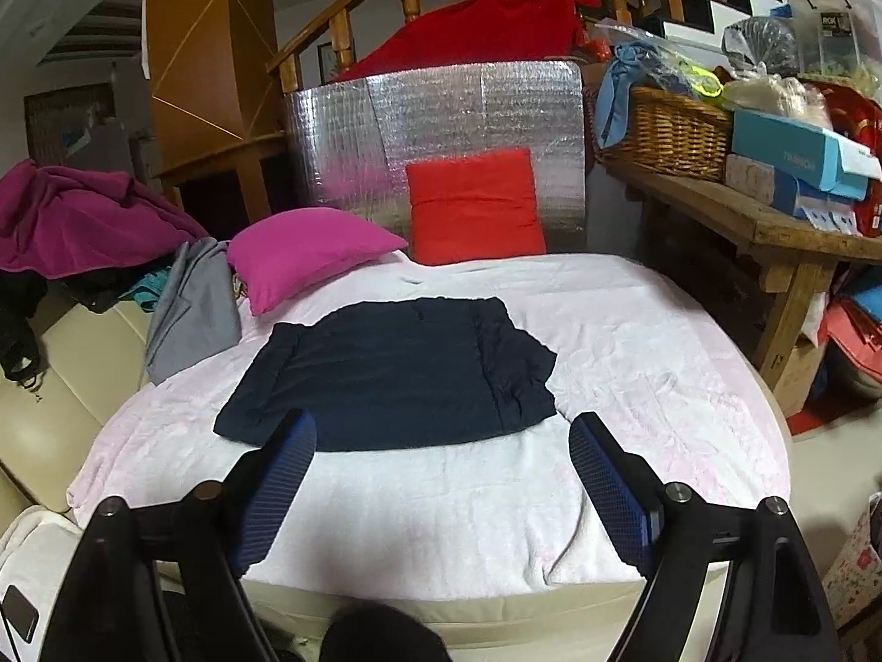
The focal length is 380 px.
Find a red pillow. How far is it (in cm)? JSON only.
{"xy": [473, 210], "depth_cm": 110.3}
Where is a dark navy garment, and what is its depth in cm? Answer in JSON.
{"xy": [396, 374], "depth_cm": 55.2}
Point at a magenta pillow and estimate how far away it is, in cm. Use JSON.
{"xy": [309, 253], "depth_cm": 81.3}
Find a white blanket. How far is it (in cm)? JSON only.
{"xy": [650, 368], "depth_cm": 54.9}
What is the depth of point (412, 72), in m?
1.037
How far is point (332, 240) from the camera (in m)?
0.846
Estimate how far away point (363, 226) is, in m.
0.898
